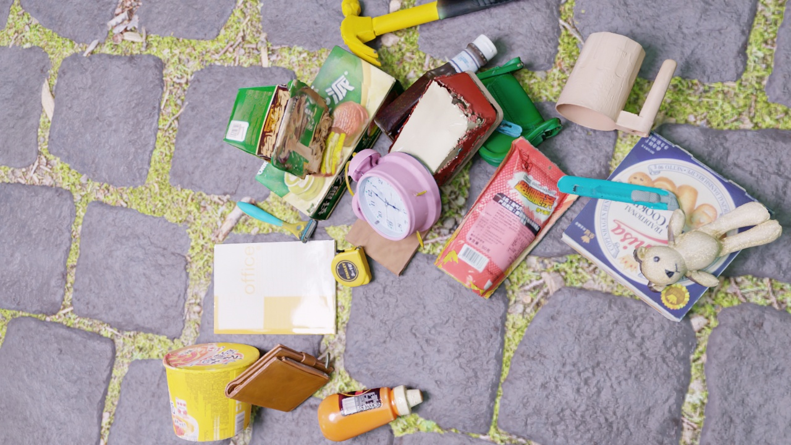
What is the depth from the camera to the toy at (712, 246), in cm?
67.1
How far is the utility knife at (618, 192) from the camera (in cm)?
72.7
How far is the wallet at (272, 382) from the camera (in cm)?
80.8
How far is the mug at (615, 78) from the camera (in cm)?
74.3
